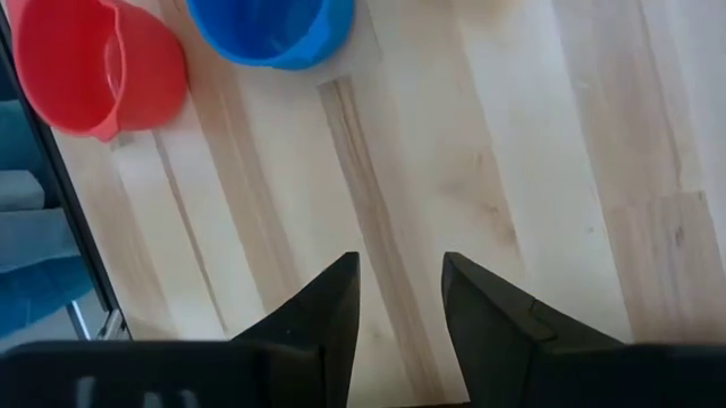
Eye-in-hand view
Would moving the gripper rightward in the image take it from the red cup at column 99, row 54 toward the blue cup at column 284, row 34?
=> yes
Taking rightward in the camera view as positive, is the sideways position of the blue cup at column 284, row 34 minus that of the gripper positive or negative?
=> negative
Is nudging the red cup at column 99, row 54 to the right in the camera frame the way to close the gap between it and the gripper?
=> yes
